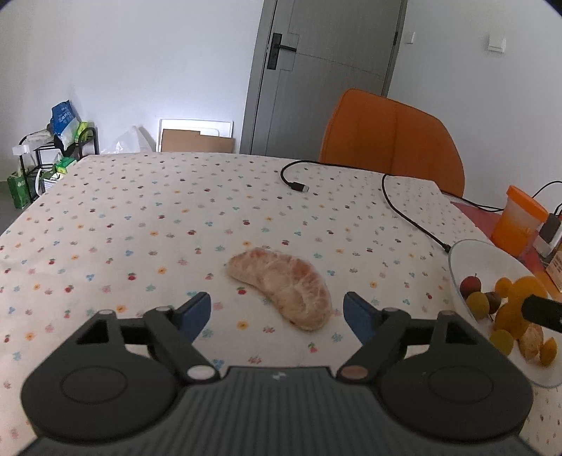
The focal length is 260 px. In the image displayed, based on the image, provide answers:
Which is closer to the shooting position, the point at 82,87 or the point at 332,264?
the point at 332,264

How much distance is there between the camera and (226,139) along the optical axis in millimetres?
1471

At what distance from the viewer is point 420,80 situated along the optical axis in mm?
1104

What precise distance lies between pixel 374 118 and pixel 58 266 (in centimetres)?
70.5

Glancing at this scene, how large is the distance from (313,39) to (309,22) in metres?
0.119

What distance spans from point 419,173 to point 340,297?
0.626 metres

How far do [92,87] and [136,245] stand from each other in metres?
1.680

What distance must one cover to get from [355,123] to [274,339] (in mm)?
573

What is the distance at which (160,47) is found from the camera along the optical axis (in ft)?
3.617

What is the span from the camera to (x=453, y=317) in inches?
3.18

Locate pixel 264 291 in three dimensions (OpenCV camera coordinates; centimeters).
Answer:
(-1.1, 4.2, 18.9)

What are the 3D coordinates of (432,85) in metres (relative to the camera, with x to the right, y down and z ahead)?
(0.795, -0.774, 1.020)

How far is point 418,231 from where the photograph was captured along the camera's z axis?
0.314 meters

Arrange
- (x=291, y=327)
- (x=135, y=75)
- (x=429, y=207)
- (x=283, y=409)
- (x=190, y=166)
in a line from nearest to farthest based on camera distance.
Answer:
(x=283, y=409), (x=291, y=327), (x=190, y=166), (x=429, y=207), (x=135, y=75)

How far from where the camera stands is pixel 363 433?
0.127ft

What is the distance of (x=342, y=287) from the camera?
212mm

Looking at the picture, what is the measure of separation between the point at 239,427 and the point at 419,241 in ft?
1.026

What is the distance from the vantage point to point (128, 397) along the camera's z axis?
4.4 cm

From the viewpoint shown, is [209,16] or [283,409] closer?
[283,409]

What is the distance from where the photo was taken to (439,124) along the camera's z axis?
0.635 metres

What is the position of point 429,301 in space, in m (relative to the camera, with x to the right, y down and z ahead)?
(0.142, 0.063, 0.212)

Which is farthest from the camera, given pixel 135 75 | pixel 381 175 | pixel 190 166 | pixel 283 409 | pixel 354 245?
pixel 135 75

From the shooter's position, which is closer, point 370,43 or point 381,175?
point 381,175
